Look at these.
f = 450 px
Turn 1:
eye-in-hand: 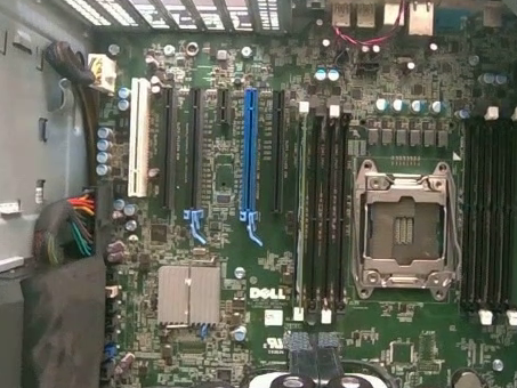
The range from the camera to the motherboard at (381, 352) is 0.34 m.
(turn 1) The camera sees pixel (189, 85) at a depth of 0.34 m.
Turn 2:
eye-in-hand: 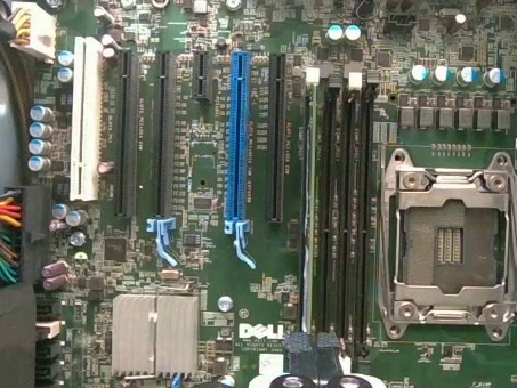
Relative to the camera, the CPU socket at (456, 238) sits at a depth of 0.24 m.
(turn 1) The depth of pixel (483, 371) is 0.33 m.
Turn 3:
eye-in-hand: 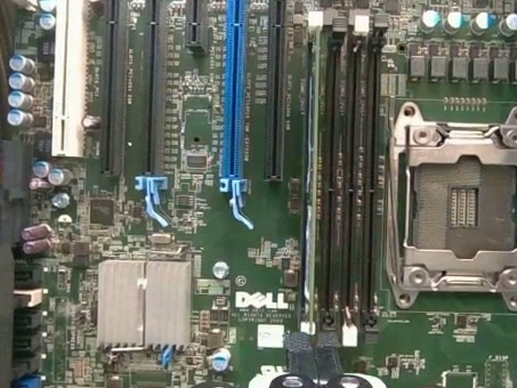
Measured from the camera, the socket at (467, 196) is 0.22 m away.
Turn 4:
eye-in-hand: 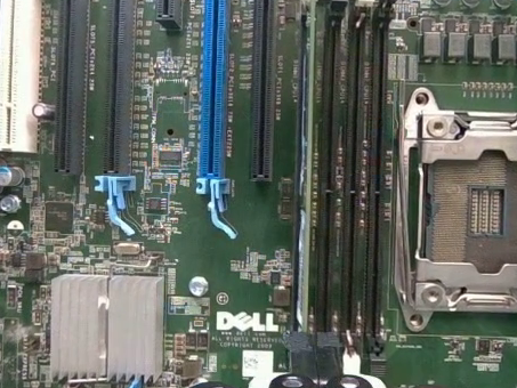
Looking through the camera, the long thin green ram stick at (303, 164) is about 0.18 m away.
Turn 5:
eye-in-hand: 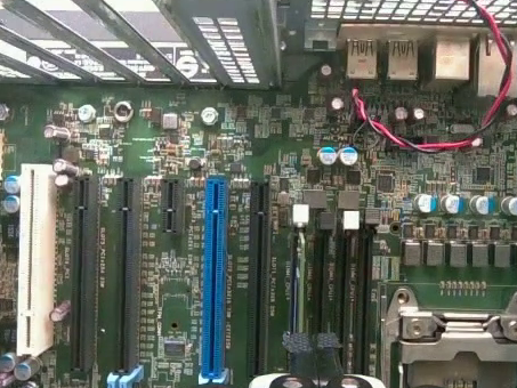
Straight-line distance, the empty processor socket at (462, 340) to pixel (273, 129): 0.13 m.
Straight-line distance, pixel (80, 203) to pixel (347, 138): 0.13 m.
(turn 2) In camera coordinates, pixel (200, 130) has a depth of 0.25 m.
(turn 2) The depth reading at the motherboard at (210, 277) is 0.25 m.
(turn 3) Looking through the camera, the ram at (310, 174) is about 0.21 m away.
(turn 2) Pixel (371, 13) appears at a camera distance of 0.24 m.
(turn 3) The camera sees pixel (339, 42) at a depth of 0.22 m.
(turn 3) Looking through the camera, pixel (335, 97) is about 0.22 m away.
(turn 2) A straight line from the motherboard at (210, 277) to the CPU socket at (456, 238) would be 0.14 m long.
